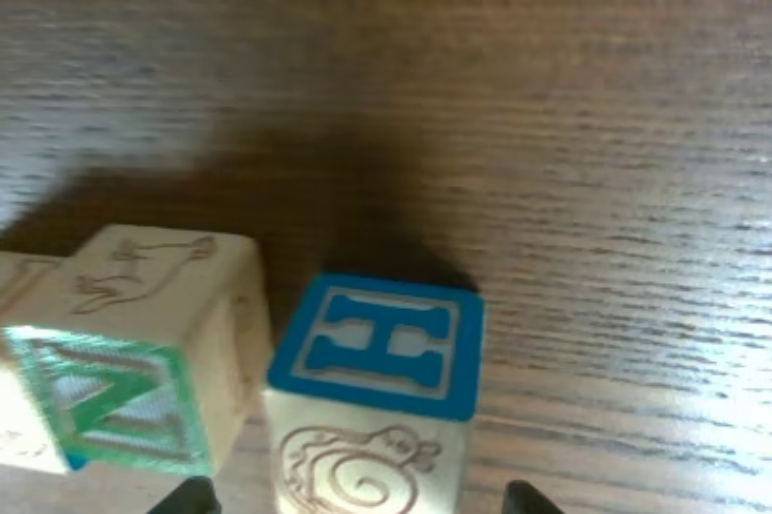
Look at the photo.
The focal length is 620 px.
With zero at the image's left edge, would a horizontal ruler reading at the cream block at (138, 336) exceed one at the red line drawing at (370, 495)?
No.
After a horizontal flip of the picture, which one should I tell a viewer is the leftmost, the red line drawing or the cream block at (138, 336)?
The red line drawing.
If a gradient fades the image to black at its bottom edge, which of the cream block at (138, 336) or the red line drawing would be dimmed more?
The red line drawing.
